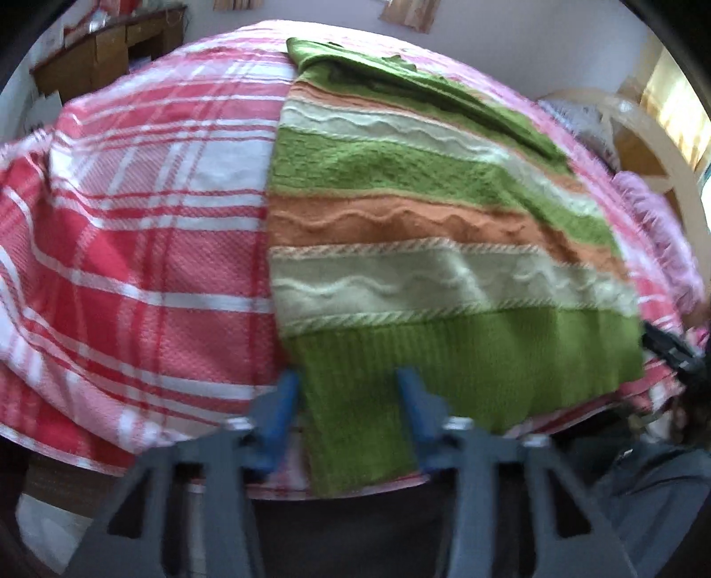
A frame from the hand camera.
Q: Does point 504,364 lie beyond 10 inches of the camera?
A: No.
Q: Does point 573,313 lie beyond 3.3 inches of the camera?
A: Yes.
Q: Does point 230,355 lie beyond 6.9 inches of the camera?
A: No.
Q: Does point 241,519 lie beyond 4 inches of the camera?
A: No.
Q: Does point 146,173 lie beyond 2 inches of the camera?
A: Yes.
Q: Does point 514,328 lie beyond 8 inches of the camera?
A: No.
